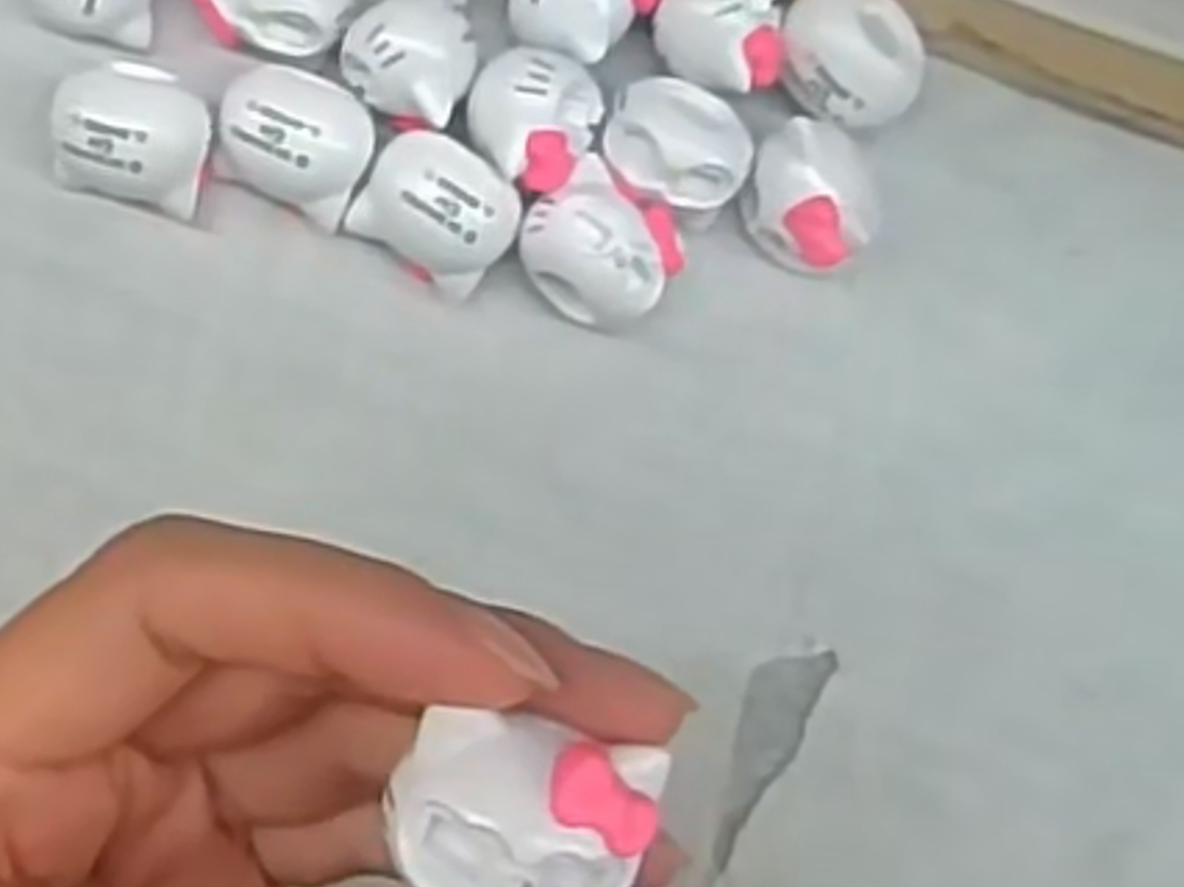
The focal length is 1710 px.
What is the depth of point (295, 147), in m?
0.268
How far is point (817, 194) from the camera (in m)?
0.278
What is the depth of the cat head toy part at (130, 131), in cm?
27.5
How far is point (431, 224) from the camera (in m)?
0.270
